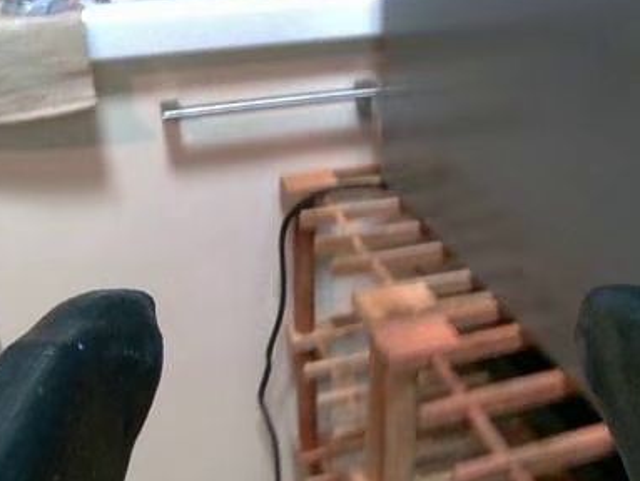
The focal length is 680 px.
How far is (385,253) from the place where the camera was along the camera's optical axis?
546mm

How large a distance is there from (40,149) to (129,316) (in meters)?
0.546

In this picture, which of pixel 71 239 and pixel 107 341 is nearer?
pixel 107 341

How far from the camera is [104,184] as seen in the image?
24.19 inches

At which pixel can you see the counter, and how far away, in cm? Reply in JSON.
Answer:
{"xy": [226, 24], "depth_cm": 57.3}

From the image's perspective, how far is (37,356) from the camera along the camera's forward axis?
0.237ft

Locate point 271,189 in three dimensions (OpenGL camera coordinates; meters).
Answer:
(-0.047, 0.049, -0.671)

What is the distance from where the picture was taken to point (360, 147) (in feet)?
2.233

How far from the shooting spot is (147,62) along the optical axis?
577 millimetres

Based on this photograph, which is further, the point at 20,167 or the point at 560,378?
the point at 20,167

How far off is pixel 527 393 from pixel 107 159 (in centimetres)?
40.6

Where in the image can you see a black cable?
(263,386)

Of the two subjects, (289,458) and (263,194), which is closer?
(263,194)

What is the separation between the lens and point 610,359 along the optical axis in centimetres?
9.4

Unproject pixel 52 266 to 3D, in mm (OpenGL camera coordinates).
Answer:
(-251, -25, -635)

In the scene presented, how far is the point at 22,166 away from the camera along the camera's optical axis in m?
0.586

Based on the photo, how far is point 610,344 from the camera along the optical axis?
0.094 metres

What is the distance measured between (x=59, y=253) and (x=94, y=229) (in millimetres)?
40

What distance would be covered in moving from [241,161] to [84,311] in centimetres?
57.1
